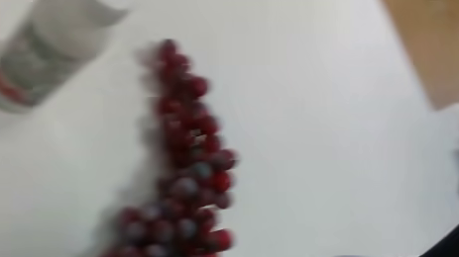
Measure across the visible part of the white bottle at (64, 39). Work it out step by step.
True size ≈ 4.9 cm
Opposite edges: (28, 15), (93, 58)
Size in pixels = √((93 − 28)² + (58 − 15)²) = 78 px
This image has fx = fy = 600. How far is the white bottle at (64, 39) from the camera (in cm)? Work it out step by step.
Depth = focal length × true size ÷ size in pixels = 600 × 4.9 ÷ 78 = 37.7 cm
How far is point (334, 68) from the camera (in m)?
0.744
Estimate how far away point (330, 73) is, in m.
0.736
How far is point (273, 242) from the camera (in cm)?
60.0
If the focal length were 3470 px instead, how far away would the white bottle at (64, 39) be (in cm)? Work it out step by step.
Depth = focal length × true size ÷ size in pixels = 3470 × 4.9 ÷ 78 = 218.0 cm
